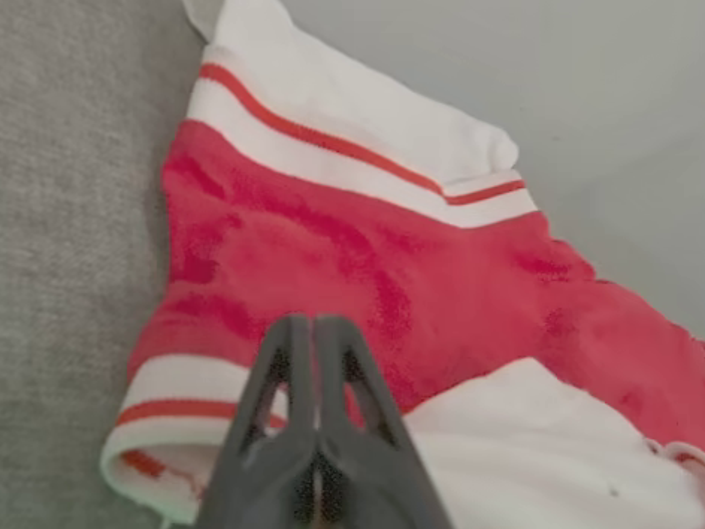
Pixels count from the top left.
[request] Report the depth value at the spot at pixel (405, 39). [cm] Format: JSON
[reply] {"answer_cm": 47.4}
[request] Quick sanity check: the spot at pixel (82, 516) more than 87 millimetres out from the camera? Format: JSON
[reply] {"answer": true}
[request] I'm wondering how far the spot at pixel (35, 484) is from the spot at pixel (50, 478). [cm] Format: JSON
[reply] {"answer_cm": 0.3}
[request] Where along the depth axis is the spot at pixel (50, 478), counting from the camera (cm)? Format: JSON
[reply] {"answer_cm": 11.9}
